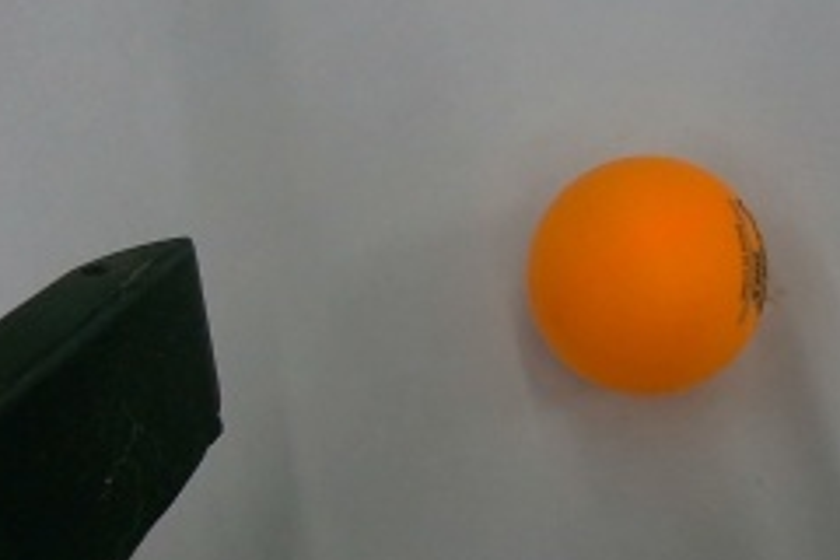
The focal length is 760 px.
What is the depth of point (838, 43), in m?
0.158
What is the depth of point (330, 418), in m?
0.150
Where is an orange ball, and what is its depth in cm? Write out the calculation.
Pixel: (645, 278)
Opposite edges: (530, 276), (764, 276)
Apparent size = 764 - 530 = 234 px
Actual size: about 3.7 cm
Depth = focal length * actual size / apparent size = 760 * 3.7 / 234 = 12.0 cm
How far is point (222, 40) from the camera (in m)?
0.172
